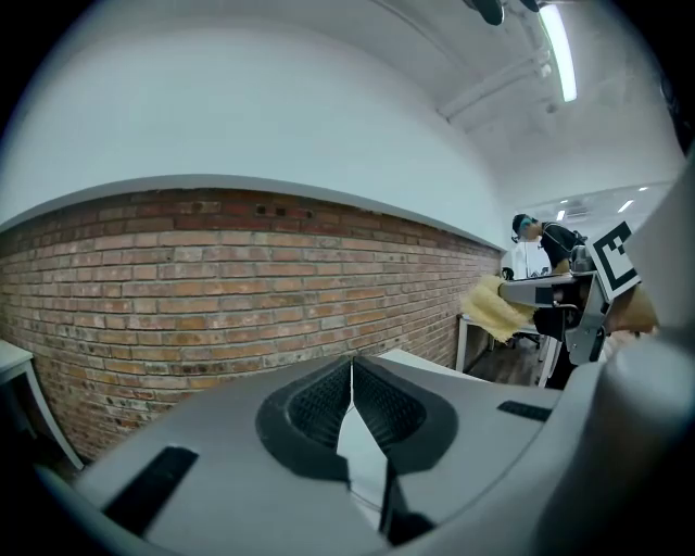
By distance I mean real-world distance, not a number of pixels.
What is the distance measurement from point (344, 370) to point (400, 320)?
860 millimetres

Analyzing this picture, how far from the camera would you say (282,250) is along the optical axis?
1.947 ft

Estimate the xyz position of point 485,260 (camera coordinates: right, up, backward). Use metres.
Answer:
(1.717, 0.197, -1.709)

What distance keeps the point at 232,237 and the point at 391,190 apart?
2.273ft

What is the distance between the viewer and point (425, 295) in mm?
1005

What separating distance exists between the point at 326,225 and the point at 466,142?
88.52 inches

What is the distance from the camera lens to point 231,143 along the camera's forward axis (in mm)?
374

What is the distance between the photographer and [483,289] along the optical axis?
0.197 m

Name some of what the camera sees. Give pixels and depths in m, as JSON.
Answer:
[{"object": "sponge", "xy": [495, 311], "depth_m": 0.185}]

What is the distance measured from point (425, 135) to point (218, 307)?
1.601 meters

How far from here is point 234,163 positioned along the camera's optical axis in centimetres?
38.5

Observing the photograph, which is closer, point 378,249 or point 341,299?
point 341,299

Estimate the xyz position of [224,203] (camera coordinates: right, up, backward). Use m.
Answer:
(-0.455, 0.263, -0.484)

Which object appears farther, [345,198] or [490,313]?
[345,198]

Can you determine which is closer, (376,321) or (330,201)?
(330,201)

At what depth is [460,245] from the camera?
1.316 meters

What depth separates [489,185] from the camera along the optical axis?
1726 mm

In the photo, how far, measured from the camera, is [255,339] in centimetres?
52.7
